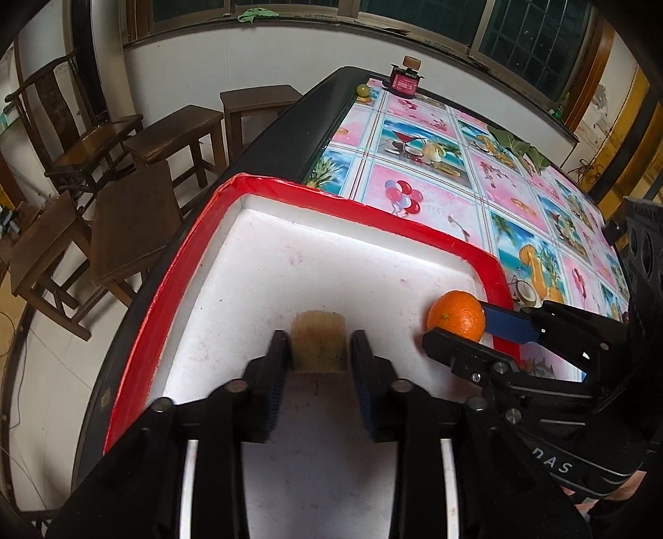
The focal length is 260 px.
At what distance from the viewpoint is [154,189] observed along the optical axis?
57.2 cm

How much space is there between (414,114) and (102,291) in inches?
47.38

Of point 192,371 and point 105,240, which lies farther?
point 105,240

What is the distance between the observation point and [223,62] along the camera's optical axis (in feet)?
3.14

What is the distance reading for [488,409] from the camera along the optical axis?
0.06 m

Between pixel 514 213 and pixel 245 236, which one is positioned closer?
pixel 245 236

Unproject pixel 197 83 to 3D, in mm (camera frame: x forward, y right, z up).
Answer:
(1070, -718, 1103)

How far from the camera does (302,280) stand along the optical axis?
152mm

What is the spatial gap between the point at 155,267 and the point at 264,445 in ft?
0.43

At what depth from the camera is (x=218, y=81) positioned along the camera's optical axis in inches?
41.88

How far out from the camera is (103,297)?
844 millimetres

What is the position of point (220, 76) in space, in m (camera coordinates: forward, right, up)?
(1.038, -0.552, 1.087)

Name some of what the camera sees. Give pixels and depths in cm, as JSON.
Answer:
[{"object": "tan fruit chunk", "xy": [318, 341], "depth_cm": 10.7}]

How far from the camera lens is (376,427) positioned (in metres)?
0.07

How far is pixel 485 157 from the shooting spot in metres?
0.32

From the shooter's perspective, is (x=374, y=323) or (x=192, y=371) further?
(x=374, y=323)

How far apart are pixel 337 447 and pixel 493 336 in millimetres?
127

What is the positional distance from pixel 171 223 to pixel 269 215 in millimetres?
472
